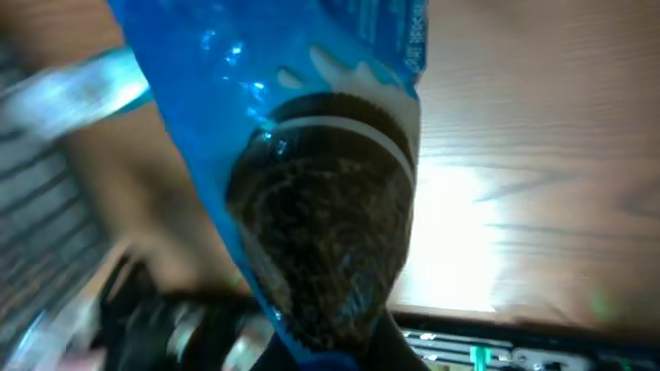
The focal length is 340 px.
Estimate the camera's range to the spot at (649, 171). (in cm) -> 26.6 cm.
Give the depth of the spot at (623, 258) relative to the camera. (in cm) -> 30.7 cm.
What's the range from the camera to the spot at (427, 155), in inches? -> 12.4 in.
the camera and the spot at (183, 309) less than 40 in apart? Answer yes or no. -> Yes.
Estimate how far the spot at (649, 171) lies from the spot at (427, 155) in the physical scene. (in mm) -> 172 mm.
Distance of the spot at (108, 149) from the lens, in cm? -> 43.9 cm.
